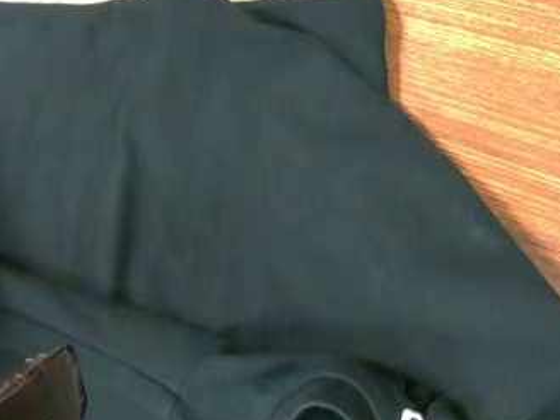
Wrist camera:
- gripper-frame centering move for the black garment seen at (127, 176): 137 mm left and 72 mm down
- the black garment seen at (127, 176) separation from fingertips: 282 mm
